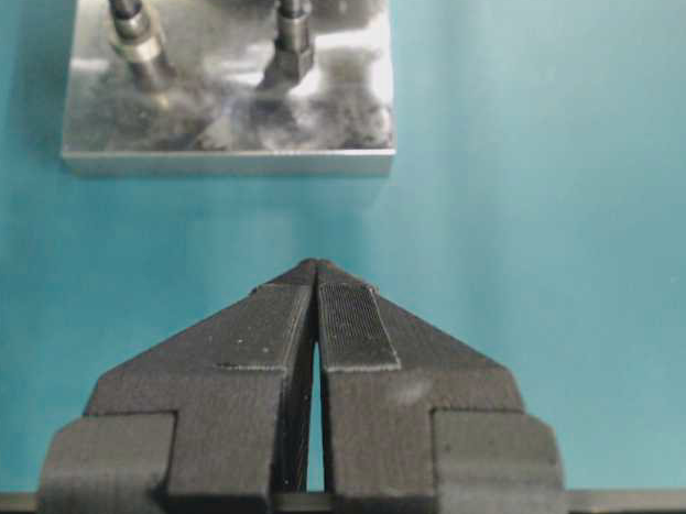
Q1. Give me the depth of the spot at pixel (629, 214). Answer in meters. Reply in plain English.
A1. The camera's distance to the spot at pixel (629, 214) comes out to 0.325 meters.

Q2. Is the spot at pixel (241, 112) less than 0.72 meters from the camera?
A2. Yes.

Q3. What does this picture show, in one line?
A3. A dark gripper's jaws over a teal surface, with a shiny metal block carrying two upright fittings at the top left.

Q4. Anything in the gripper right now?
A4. No, nothing visible

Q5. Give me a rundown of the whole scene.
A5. A dark two-jaw gripper with ridged tips points into the frame from the bottom, over a plain teal surface. Near the top left is a shiny metal block or plate with two metal fittings standing on it. The rest of the surface is clear.

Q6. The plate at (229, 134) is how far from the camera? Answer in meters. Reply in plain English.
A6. Seen from the camera, the plate at (229, 134) lies at a depth of 0.310 meters.

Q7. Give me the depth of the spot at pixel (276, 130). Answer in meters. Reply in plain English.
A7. The camera is separated from the spot at pixel (276, 130) by 0.311 meters.

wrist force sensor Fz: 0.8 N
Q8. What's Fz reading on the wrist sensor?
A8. 0.8 N

